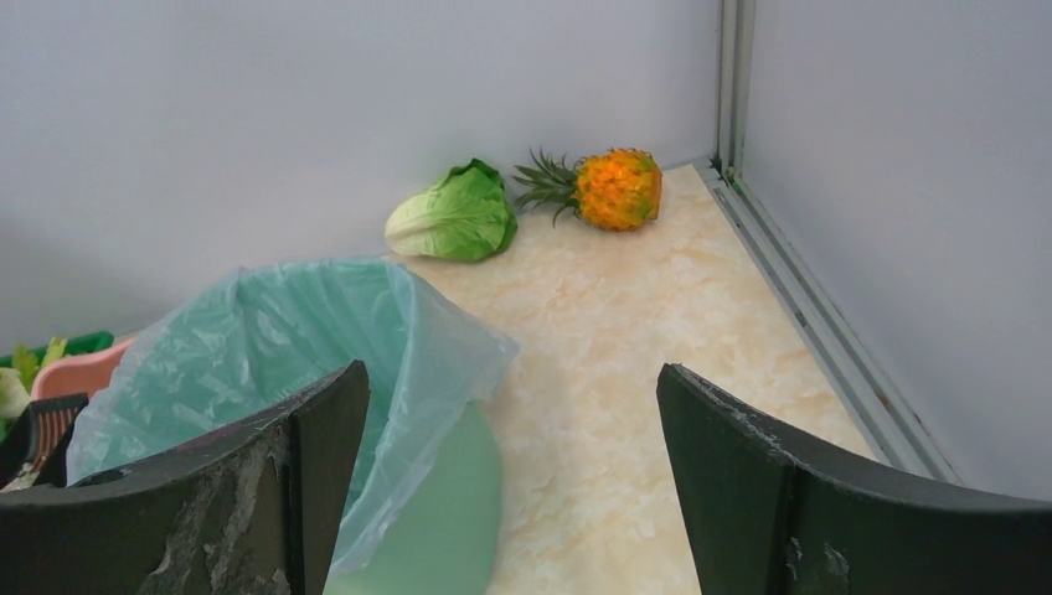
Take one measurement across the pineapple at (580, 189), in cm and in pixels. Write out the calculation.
Physical size: about 18.0 cm
Edge pixels: (527, 189), (660, 189)
Size in pixels = 660 - 527 = 133 px
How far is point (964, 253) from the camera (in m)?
0.416
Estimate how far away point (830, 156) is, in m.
0.551
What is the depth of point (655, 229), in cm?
69.6
